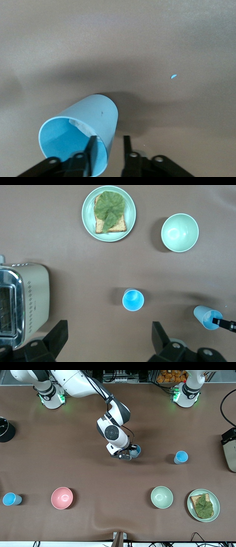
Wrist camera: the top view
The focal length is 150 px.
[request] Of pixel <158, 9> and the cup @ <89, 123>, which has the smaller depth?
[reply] the cup @ <89, 123>
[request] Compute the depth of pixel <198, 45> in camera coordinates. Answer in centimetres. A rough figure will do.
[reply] 16cm
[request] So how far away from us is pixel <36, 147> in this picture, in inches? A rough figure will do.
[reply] 10in
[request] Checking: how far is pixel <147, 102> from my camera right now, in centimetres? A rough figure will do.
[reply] 19cm
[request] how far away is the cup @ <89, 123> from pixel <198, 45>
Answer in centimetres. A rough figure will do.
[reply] 14cm
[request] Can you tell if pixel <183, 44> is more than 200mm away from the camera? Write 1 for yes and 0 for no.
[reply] 0
